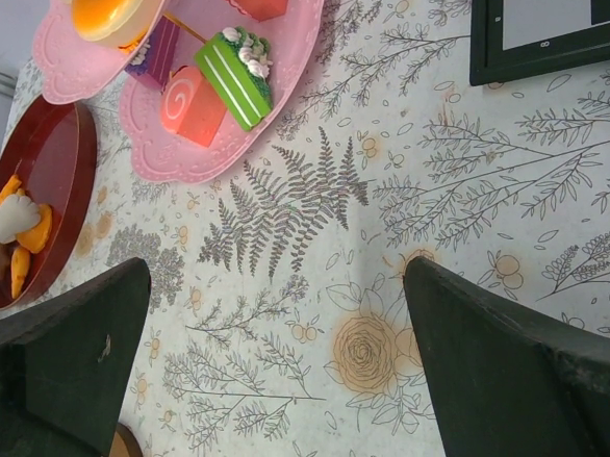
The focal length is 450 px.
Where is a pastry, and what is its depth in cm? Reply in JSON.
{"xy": [233, 60], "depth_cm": 33.3}
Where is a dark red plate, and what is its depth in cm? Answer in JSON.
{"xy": [49, 154], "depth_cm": 63.3}
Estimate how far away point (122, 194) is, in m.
0.468
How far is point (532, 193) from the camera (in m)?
0.213
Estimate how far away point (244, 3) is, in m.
0.355
